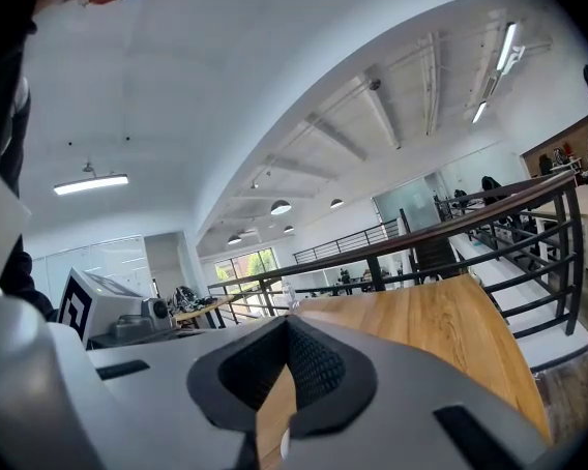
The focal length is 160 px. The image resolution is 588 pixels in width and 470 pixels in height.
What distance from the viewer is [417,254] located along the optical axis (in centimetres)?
368.9

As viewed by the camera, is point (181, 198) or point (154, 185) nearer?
point (154, 185)

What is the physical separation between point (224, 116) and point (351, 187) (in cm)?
486.0

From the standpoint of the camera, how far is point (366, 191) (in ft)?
17.114

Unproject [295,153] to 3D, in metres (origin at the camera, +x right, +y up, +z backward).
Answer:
(0.048, 2.026, -3.643)

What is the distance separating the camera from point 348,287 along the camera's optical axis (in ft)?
3.220

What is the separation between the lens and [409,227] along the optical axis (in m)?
4.718

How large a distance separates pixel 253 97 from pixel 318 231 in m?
5.806

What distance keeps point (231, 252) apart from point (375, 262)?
17.185 ft

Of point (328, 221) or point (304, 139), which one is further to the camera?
point (328, 221)

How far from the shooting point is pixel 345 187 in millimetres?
5619

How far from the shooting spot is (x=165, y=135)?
1608mm

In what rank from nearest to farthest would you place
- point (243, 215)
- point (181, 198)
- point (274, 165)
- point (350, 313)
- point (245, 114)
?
point (350, 313)
point (245, 114)
point (181, 198)
point (274, 165)
point (243, 215)

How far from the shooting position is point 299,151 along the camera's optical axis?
3.619 meters

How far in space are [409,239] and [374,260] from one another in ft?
0.772

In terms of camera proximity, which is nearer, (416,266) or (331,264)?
(331,264)

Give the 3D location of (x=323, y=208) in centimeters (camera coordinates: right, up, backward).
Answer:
(121.1, 108.7, -629.7)

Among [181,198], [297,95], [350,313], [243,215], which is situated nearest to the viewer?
[350,313]

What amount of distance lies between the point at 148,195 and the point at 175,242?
174.0cm

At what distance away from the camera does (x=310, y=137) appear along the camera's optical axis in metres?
3.167

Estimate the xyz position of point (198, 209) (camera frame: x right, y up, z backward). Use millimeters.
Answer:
(-1830, 498, -2676)

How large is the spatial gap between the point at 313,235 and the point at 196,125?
5.724m

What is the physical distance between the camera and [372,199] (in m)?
5.322
